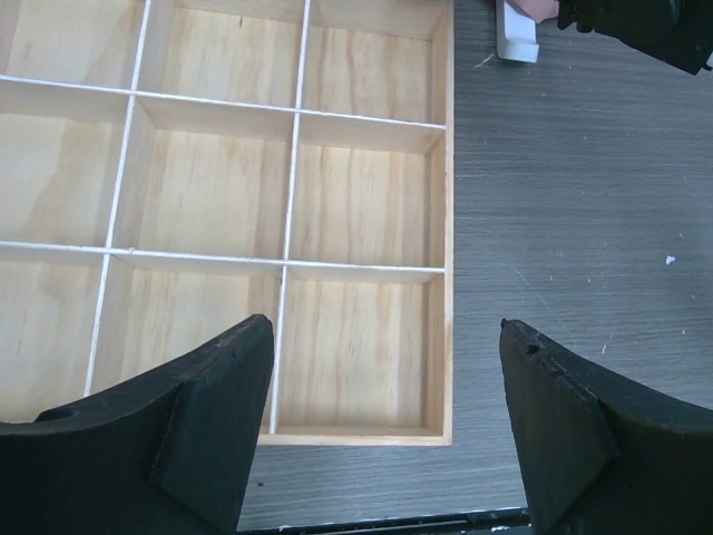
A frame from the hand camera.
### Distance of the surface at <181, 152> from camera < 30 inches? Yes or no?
yes

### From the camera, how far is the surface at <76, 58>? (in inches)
Looks like 15.0 inches.

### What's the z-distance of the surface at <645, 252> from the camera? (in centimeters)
39.7 centimeters from the camera.

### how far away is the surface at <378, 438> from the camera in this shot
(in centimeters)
I'd estimate 30.0 centimeters.

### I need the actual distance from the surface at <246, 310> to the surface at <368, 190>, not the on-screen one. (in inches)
approx 5.1 inches

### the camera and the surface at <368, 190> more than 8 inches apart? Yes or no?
yes

